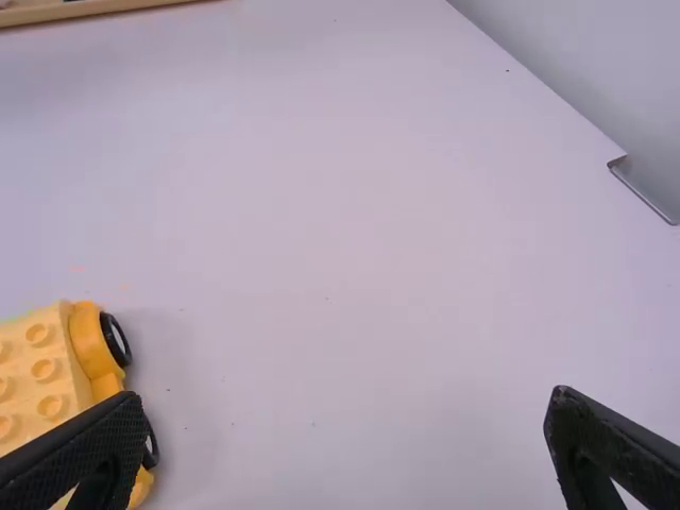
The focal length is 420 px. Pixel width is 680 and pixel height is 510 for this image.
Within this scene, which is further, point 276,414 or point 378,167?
point 378,167

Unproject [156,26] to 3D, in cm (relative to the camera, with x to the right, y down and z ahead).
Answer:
(-16.2, -20.5, 36.1)

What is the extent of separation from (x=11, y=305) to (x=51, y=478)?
7.51 inches

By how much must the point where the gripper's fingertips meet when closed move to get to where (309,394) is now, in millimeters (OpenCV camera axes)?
(-16, 30, 105)

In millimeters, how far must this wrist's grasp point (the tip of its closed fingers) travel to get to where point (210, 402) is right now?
121

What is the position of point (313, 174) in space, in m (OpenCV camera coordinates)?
(-0.018, -0.057, 0.279)

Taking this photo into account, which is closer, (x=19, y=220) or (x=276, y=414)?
(x=276, y=414)

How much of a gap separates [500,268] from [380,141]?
125mm

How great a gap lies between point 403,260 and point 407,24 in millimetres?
274

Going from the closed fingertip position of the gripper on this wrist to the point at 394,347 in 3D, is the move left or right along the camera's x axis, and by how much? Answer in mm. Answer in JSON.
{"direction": "right", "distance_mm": 27}

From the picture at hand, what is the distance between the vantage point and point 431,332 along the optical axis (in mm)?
223

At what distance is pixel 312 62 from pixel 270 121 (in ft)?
0.28

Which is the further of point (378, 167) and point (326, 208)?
point (378, 167)

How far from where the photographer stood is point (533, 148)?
31.5 cm

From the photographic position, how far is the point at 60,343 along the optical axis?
0.530ft

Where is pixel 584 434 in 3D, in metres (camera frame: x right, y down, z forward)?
(0.047, 0.034, 0.080)

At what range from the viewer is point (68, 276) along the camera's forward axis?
0.733 feet

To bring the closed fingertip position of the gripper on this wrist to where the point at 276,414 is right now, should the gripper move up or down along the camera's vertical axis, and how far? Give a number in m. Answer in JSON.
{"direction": "down", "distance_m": 0.037}

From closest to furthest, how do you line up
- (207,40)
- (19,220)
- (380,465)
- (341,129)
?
(380,465) < (19,220) < (341,129) < (207,40)

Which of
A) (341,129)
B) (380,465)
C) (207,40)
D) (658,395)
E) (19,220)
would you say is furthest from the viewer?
(207,40)

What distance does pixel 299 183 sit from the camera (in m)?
0.27

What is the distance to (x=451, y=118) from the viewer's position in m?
0.33

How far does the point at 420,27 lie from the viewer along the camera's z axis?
0.40 metres

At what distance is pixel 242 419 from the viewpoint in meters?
0.19

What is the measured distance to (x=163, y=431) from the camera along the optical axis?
0.609ft

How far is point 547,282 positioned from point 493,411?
0.09m

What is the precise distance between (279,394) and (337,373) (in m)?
0.03
